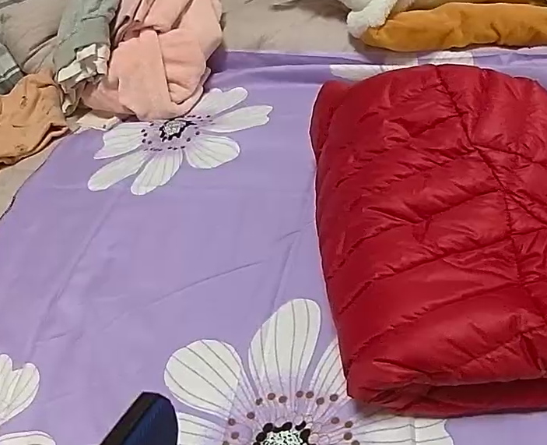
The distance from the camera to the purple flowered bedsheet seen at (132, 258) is 45 cm.
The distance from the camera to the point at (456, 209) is 28 cm.
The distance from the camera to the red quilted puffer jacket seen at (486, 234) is 27 cm.
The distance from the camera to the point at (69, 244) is 48 cm.
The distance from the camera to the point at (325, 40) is 63 cm.
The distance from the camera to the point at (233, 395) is 33 cm.
